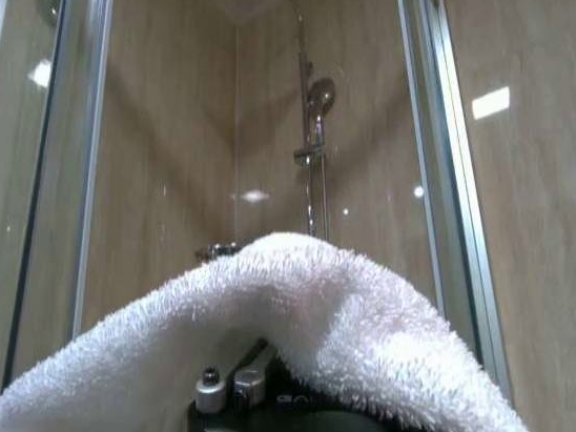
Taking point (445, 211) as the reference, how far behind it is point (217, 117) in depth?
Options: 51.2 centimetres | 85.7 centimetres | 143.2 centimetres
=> 85.7 centimetres
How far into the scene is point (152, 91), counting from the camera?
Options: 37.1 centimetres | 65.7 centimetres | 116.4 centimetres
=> 116.4 centimetres
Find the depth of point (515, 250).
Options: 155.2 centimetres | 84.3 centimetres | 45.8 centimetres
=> 84.3 centimetres
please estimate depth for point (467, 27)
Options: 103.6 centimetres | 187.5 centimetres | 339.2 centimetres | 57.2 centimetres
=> 103.6 centimetres
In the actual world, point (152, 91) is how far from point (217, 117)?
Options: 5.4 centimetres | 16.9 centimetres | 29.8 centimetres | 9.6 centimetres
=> 29.8 centimetres
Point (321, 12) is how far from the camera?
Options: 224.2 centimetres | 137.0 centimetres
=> 137.0 centimetres
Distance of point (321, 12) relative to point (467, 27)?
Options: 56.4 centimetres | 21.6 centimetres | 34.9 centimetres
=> 56.4 centimetres
